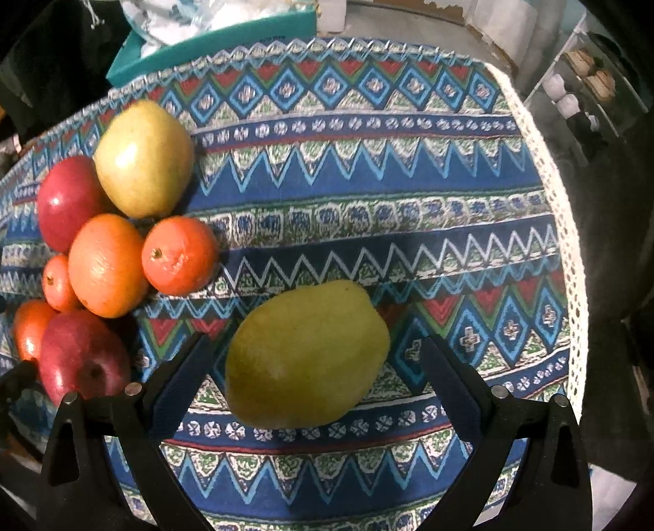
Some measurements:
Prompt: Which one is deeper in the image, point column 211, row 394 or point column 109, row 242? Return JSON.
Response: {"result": "point column 211, row 394"}

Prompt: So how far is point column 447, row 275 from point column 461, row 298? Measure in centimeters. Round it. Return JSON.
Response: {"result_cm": 2}

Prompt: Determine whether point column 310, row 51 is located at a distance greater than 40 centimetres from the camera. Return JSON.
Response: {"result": false}

